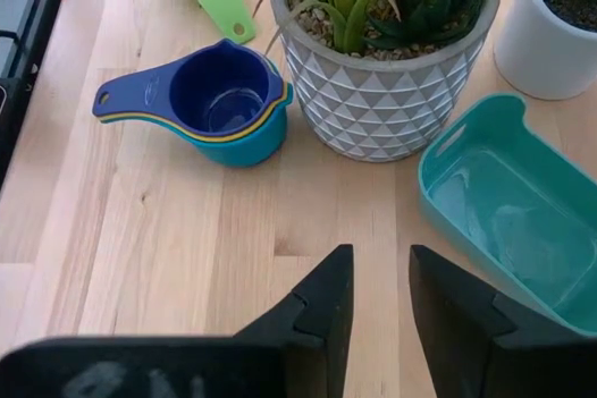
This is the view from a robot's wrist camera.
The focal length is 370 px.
Measured at the fingertips, my distance to the succulent at <379, 68> is 11.6 centimeters.
The gap from the gripper tips to the teal basket at <544, 227> is around 22.1 centimeters.
